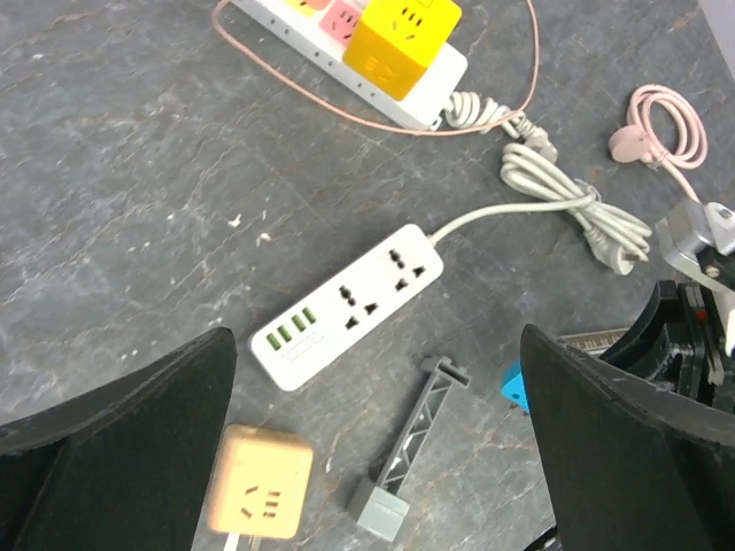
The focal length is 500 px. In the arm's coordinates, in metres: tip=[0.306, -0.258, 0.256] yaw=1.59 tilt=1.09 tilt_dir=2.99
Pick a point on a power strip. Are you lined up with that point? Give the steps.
Power strip: pixel (301, 341)
Where the gripper would land, going straight down: (286, 355)
Gap right in the picture ≈ 0.010 m
Gap up in the picture ≈ 0.010 m
Picture right, in the arm's axes = (cos(yaw), sin(yaw)) = (cos(1.59), sin(1.59)) = (-0.019, 1.000)
Picture up, in the arm's axes = (-sin(yaw), cos(yaw)) = (-1.000, -0.019)
Move = gap right × picture right + gap up × picture up = 0.010 × (-0.019, 1.000) + 0.010 × (-1.000, -0.019) = (-0.010, 0.010) m
New position = tip + move = (0.306, -0.258) + (-0.010, 0.010) = (0.296, -0.248) m
Distance to move = √((-0.010)² + 0.010²) = 0.014 m
Lined up (within 0.02 m)? 0.014 < 0.02, so yes
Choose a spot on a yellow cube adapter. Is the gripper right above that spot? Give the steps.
Yellow cube adapter: pixel (403, 31)
Where the gripper would land, going straight down: (286, 355)
Gap right in the picture ≈ 0.065 m
Gap up in the picture ≈ 0.223 m
Picture right, in the arm's axes = (cos(yaw), sin(yaw)) = (cos(1.59), sin(1.59)) = (-0.019, 1.000)
Picture up, in the arm's axes = (-sin(yaw), cos(yaw)) = (-1.000, -0.019)
Move = gap right × picture right + gap up × picture up = 0.065 × (-0.019, 1.000) + 0.223 × (-1.000, -0.019) = (-0.224, 0.061) m
New position = tip + move = (0.306, -0.258) + (-0.224, 0.061) = (0.082, -0.197) m
Distance to move = √((-0.224)² + 0.061²) = 0.232 m
Lined up (within 0.02 m)? 0.232 ≥ 0.02, so no
